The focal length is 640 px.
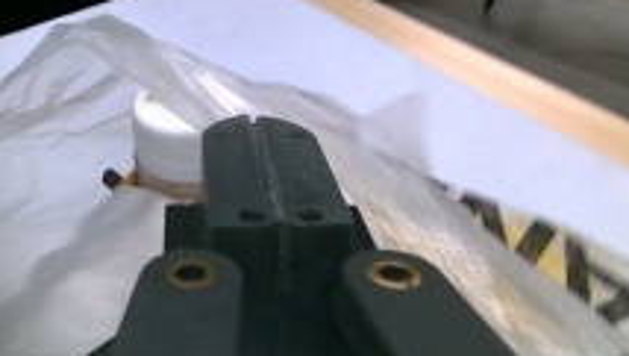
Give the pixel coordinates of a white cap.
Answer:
(166, 130)

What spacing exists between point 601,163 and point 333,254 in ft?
1.198

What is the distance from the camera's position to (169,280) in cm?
7.0

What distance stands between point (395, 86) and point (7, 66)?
30.6cm

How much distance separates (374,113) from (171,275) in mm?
378

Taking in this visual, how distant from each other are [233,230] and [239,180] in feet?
0.045

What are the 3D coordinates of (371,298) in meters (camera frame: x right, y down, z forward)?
(0.005, 0.012, 0.069)

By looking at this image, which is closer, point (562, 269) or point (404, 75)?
point (562, 269)

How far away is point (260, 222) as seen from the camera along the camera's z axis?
8.2 cm

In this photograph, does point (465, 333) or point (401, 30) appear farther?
point (401, 30)

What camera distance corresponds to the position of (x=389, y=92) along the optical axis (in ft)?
1.503

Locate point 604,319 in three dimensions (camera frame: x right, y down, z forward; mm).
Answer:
(129, 63, 325)

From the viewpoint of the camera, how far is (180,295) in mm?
67

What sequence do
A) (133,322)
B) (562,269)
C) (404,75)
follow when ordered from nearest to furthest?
1. (133,322)
2. (562,269)
3. (404,75)

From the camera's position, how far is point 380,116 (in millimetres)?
437

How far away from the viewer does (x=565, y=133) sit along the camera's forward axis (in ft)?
1.455

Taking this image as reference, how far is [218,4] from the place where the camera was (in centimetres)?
55.4

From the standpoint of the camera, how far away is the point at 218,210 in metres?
0.084
